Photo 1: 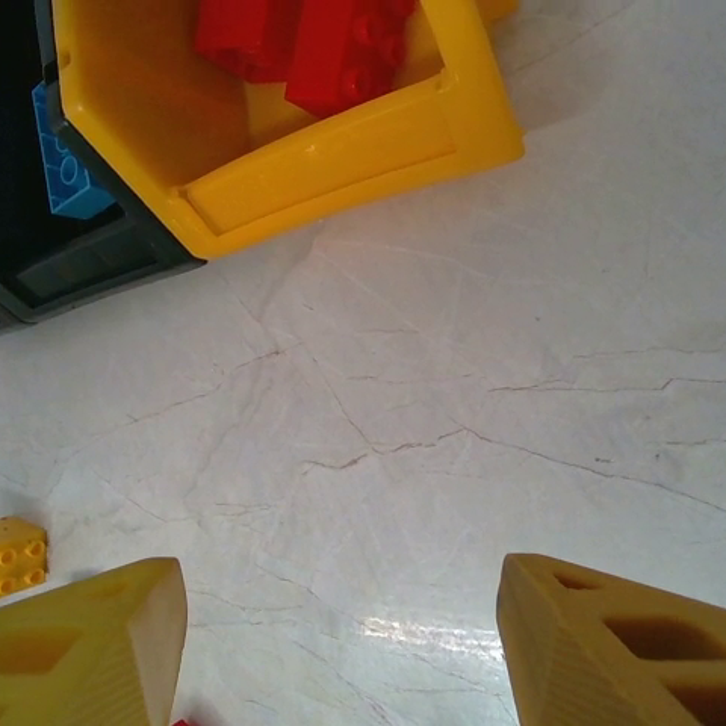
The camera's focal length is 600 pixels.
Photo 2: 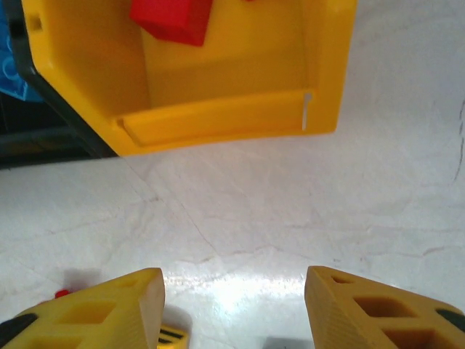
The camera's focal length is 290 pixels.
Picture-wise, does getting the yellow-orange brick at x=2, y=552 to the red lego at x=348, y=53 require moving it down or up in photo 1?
up
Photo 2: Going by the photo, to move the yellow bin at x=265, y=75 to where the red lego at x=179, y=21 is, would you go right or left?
left
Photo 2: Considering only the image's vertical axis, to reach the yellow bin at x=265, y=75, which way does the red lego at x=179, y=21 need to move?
down
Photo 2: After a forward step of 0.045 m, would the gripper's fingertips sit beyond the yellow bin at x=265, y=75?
no
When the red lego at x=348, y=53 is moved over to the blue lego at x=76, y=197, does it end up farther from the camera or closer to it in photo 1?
farther
